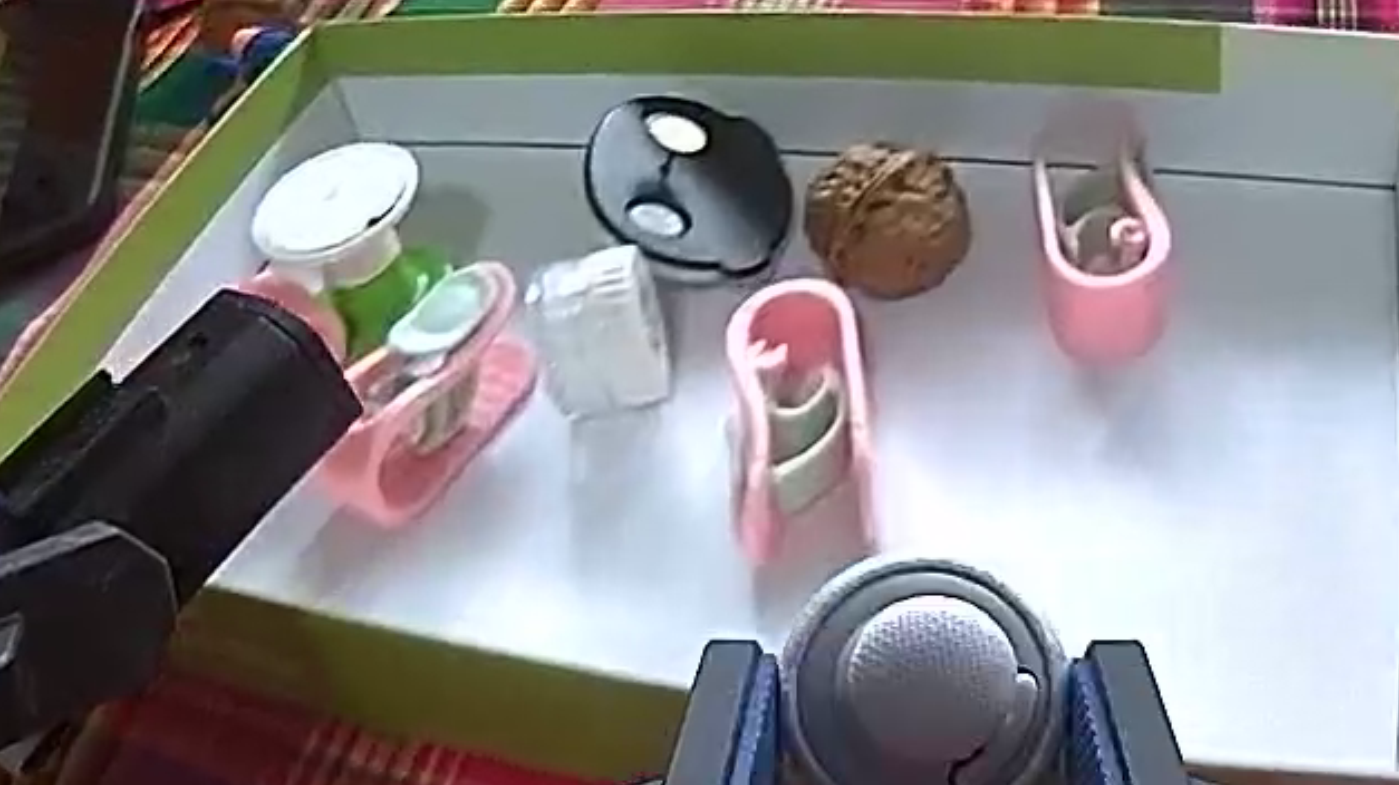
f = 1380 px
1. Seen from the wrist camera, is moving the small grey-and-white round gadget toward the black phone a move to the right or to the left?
Left
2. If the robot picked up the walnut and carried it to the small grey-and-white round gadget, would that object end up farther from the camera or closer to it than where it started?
Closer
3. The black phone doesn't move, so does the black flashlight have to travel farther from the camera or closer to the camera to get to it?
Farther
